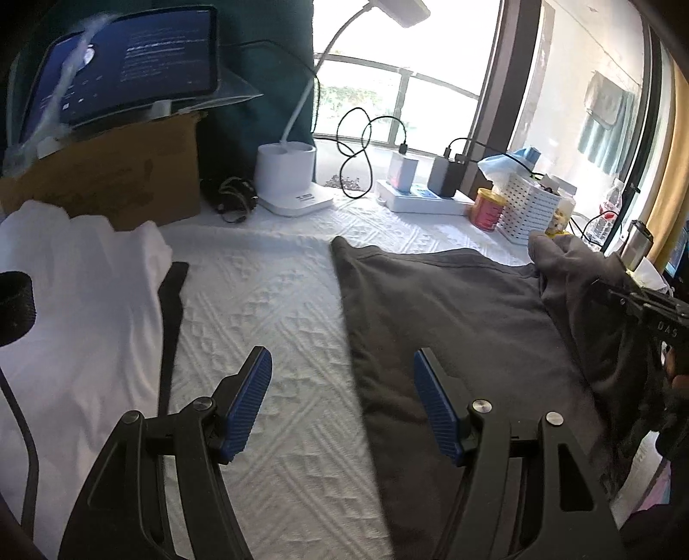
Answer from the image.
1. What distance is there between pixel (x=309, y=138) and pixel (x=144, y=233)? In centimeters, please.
roughly 26.7 cm
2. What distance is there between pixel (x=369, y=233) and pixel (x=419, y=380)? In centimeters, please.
roughly 24.7 cm
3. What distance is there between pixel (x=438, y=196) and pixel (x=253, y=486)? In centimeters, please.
roughly 45.0 cm
